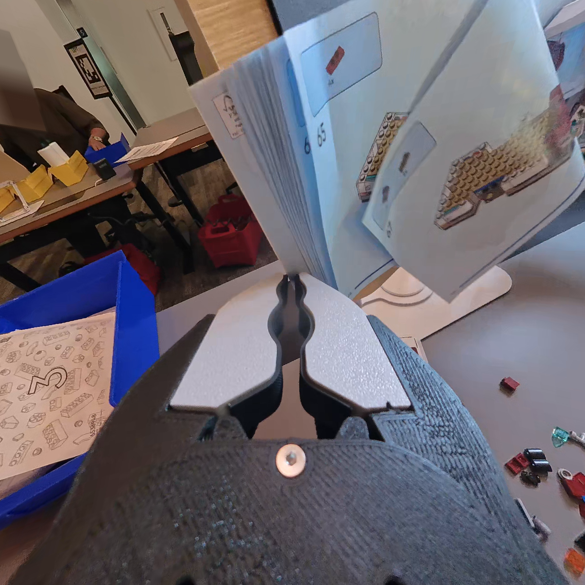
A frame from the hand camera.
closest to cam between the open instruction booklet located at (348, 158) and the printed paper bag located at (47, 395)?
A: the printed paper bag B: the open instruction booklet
B
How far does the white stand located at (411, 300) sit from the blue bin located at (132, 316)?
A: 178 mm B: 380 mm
B
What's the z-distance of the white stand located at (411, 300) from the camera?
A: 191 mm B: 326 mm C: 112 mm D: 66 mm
B
